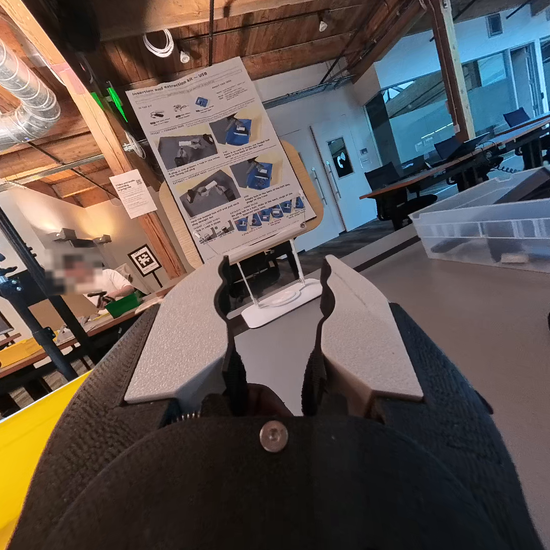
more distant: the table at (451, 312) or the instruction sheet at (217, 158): The instruction sheet
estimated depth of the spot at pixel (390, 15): 152 inches
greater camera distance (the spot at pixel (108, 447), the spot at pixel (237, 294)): The spot at pixel (237, 294)
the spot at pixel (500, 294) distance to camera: 12 inches
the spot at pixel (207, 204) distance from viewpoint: 21 inches
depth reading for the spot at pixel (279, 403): 10 inches
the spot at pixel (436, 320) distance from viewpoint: 12 inches
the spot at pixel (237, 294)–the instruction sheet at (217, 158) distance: 62 inches
